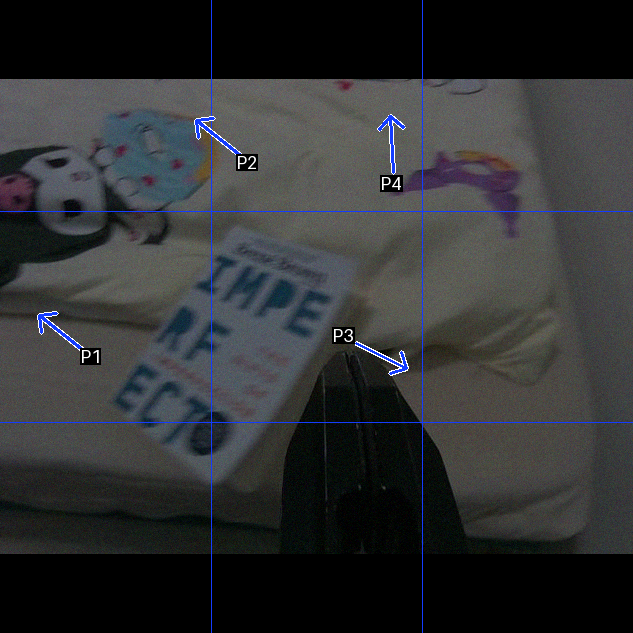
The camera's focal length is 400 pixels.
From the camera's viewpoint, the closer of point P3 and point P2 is point P3.
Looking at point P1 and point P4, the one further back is point P4.
